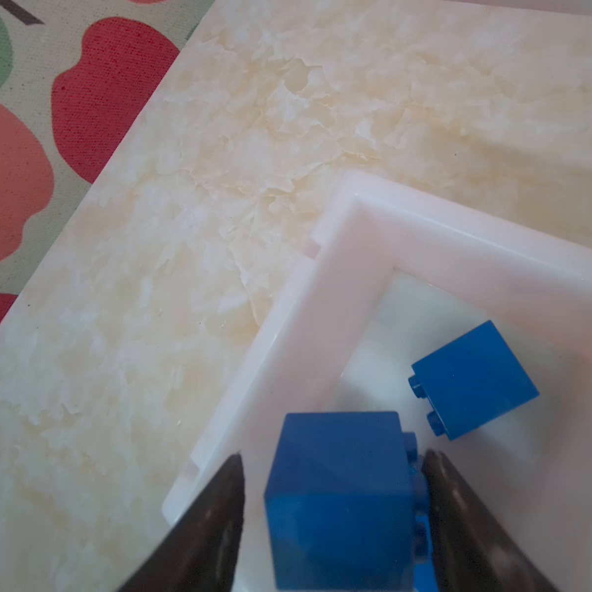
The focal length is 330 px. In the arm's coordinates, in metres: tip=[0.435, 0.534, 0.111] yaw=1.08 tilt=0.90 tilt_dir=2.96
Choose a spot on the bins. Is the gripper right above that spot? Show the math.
Bins: at (367, 215)
Spot straight below the gripper: (328, 471)
Error right in the picture ≈ 0.012 m
Error up in the picture ≈ 0.087 m
Picture right, in the arm's axes = (cos(yaw), sin(yaw)) = (cos(1.08), sin(1.08)) = (0.471, 0.882)
Picture up, in the arm's axes = (-sin(yaw), cos(yaw)) = (-0.882, 0.471)
Move = error right · picture right + error up · picture up = 0.012 · (0.471, 0.882) + 0.087 · (-0.882, 0.471) = (-0.071, 0.052) m
Target = tip + move = (0.435, 0.534) + (-0.071, 0.052) = (0.364, 0.586) m
Distance to move = √((-0.071)² + 0.052²) = 0.088 m
Lined up (within 0.02 m)? 0.088 ≥ 0.02, so no
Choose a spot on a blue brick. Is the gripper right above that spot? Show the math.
Blue brick: at (343, 507)
Spot straight below the gripper: (328, 471)
Error right in the picture ≈ 0.010 m
Error up in the picture ≈ -0.005 m
Picture right, in the arm's axes = (cos(yaw), sin(yaw)) = (cos(1.08), sin(1.08)) = (0.471, 0.882)
Picture up, in the arm's axes = (-sin(yaw), cos(yaw)) = (-0.882, 0.471)
Move = error right · picture right + error up · picture up = 0.010 · (0.471, 0.882) + (-0.005) · (-0.882, 0.471) = (0.009, 0.006) m
Target = tip + move = (0.435, 0.534) + (0.009, 0.006) = (0.444, 0.540) m
Distance to move = √(0.009² + 0.006²) = 0.011 m
Lined up (within 0.02 m)? 0.011 < 0.02, so yes
